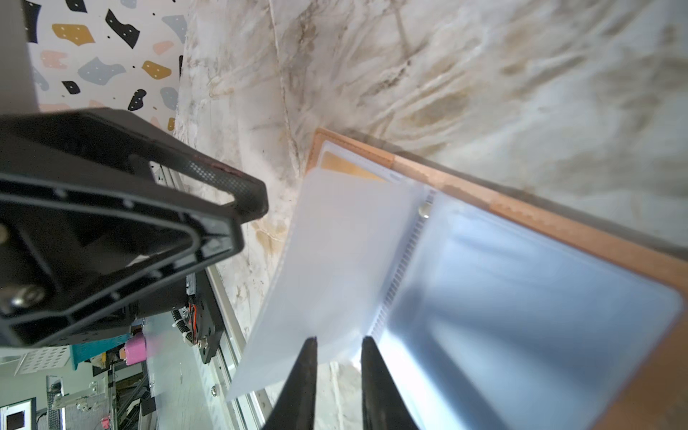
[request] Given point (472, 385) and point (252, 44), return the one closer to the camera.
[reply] Of point (252, 44) and point (472, 385), the one nearer the lens is point (472, 385).
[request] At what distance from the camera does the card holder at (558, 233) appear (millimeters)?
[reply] Along the camera's viewing axis, the card holder at (558, 233) is 76 millimetres out.
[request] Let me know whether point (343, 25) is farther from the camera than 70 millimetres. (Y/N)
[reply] Y
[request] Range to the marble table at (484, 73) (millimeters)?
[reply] Relative to the camera, the marble table at (484, 73) sits at a depth of 90 millimetres.
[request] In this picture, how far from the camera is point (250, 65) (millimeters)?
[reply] From the lens, point (250, 65) is about 222 millimetres away.
